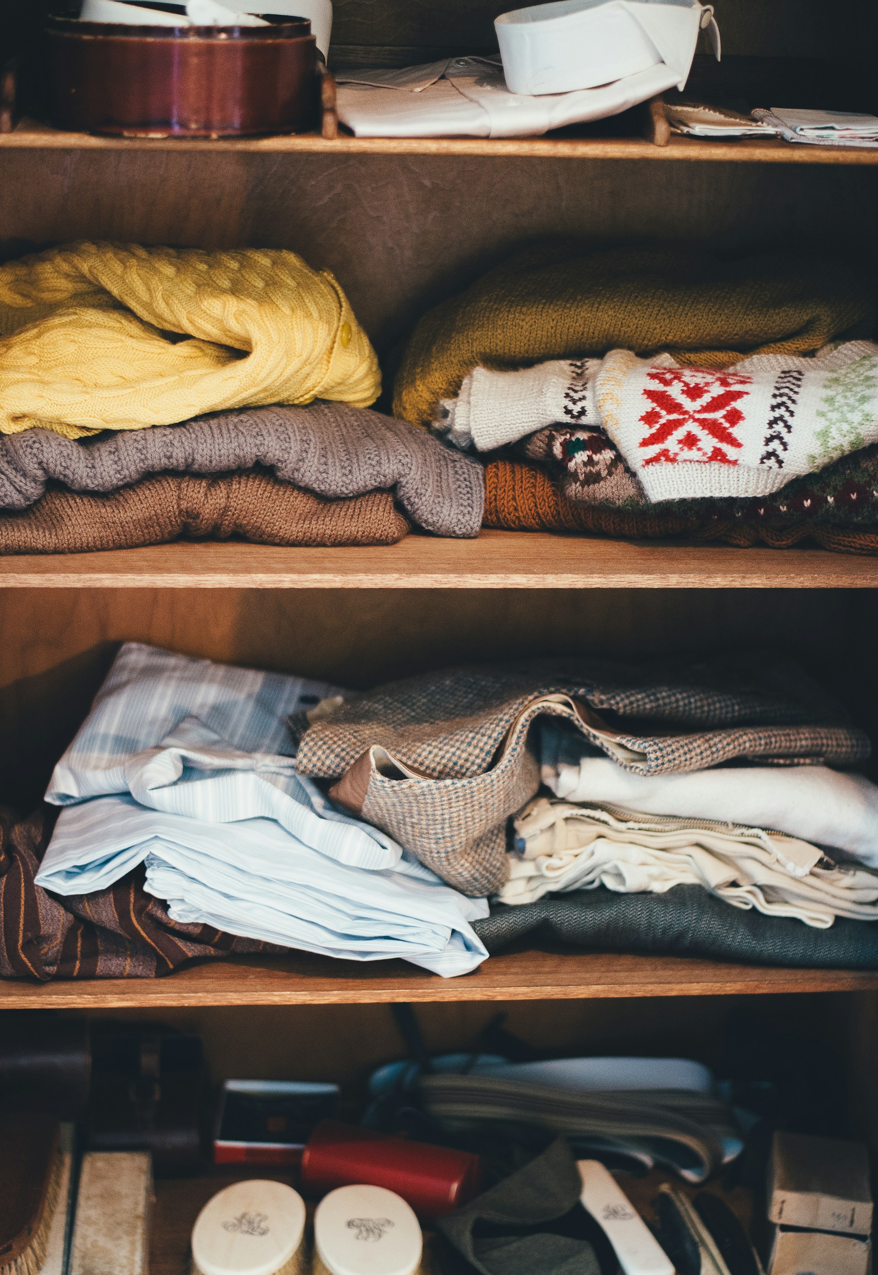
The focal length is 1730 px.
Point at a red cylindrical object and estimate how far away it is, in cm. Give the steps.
Pixel: (390, 1167)
Edge pixels: (305, 1150), (479, 1185)
Span in pixels = √((479 − 305)² + (1185 − 1150)²) = 177 px
Real span ≈ 11.5 cm
Depth = focal length × real span / span in pixels = 1730 × 11.5 / 177 = 112.4 cm
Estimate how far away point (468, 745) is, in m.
0.999
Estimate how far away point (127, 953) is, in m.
1.012
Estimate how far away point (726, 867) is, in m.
1.054
